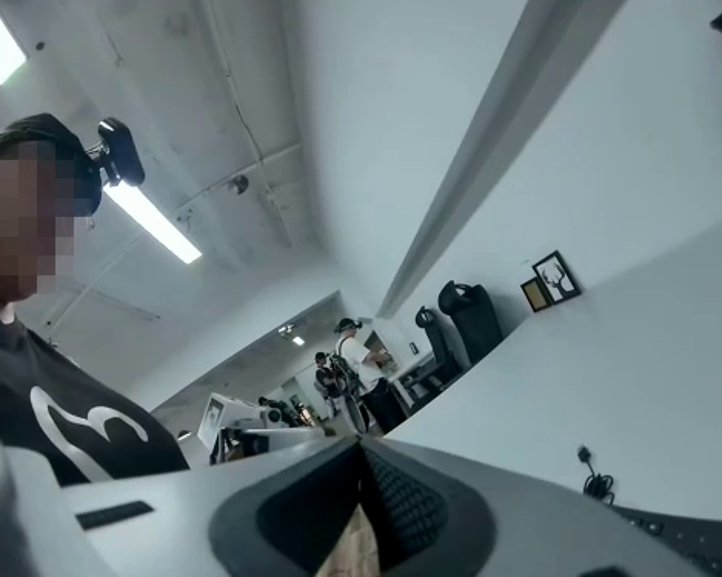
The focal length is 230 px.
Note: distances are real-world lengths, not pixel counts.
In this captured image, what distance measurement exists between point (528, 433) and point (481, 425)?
0.496ft

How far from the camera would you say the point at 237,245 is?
2.982 metres

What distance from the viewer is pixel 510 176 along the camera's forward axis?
2.674 ft

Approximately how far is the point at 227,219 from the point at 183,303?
63.02 inches

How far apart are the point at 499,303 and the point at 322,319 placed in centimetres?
350.5

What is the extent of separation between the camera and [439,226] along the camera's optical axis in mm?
1377

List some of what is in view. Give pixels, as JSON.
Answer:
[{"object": "keyboard", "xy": [699, 542]}]

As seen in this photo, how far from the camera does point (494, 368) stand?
70.9 centimetres

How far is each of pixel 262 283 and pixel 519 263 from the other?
10.656 ft

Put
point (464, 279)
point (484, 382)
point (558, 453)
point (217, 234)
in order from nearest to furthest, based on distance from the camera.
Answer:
1. point (558, 453)
2. point (484, 382)
3. point (464, 279)
4. point (217, 234)

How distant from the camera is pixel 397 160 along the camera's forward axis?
118.1 centimetres

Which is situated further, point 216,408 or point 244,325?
point 244,325

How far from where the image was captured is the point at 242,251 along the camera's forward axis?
123.24 inches

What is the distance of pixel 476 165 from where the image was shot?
0.930 m

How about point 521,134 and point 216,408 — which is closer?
point 216,408

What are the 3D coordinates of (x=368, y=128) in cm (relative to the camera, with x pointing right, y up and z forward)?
(3.5, 92.8, 124.3)

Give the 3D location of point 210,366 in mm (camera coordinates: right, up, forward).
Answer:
(-2147, -1041, 2859)

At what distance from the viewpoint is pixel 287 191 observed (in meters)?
2.719
